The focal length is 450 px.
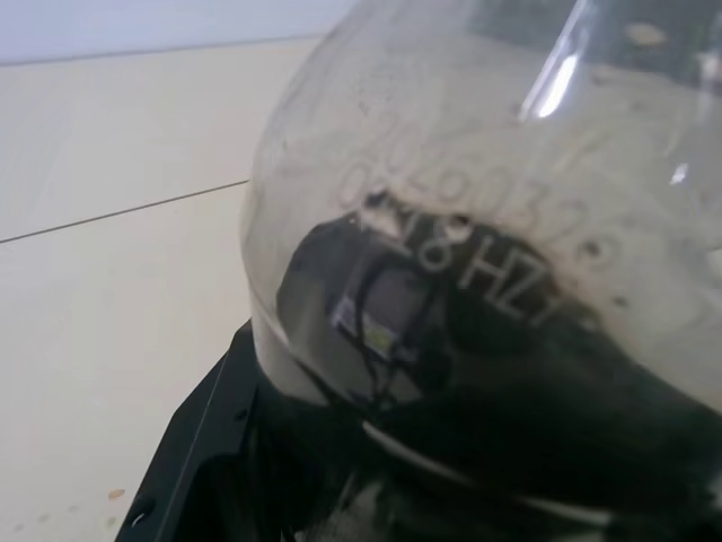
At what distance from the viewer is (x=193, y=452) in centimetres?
6.3

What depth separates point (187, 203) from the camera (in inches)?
10.71

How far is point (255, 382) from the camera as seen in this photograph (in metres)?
0.073

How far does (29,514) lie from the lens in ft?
0.435

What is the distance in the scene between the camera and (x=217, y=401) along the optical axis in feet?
0.228
